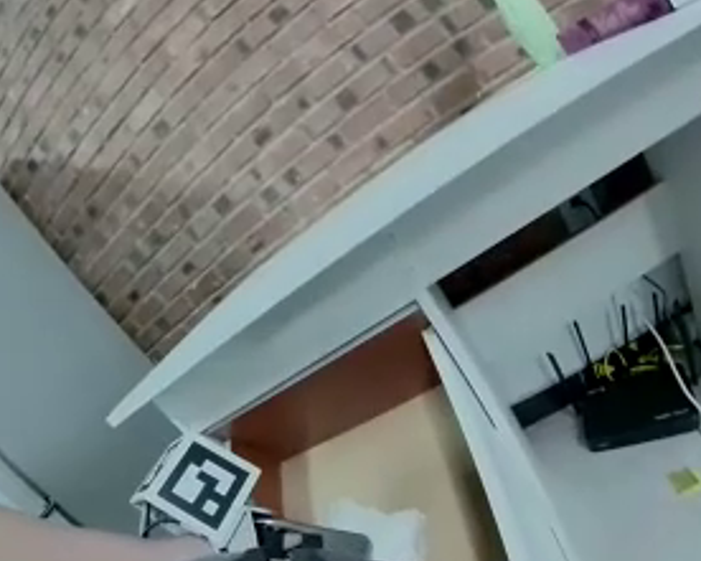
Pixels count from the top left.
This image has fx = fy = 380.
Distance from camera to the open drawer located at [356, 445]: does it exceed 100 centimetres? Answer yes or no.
no

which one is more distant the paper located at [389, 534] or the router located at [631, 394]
the router

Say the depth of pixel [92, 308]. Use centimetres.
91.2 centimetres

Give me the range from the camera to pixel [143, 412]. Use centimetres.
85.4 centimetres

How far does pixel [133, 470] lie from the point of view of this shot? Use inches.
28.4 inches

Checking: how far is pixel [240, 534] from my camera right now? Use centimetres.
22.6 centimetres

